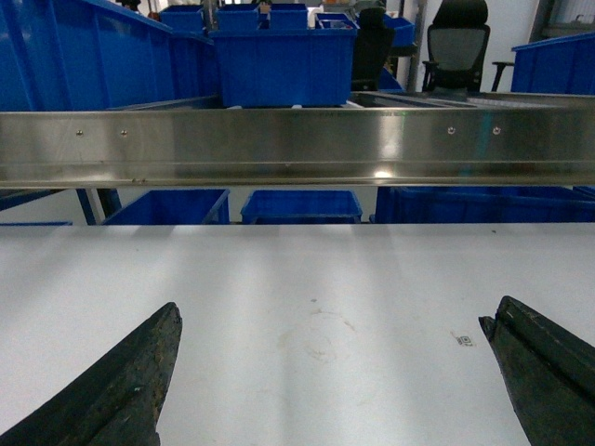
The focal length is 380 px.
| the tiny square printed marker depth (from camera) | 374 mm |
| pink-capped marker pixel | not in this picture |
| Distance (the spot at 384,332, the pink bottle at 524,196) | not in frame |
